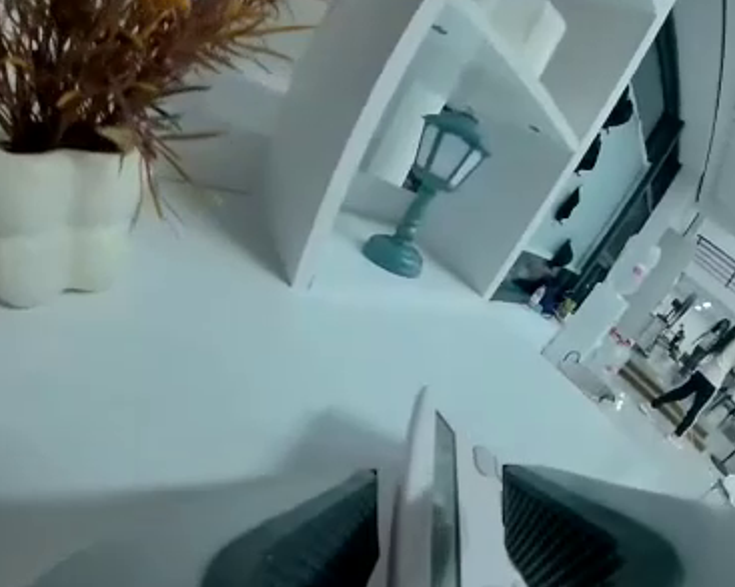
> Judge whether the spot at (597, 275) lies more than 66 in away from the camera.
Yes
> I need to know which is nearer the camera, the spot at (593, 239) or the spot at (319, 367). Tell me briefly.
The spot at (319, 367) is nearer.
> Please report the distance between the lens and the spot at (349, 461). Give it in inches. Tell me briefly.
It's 5 in away.
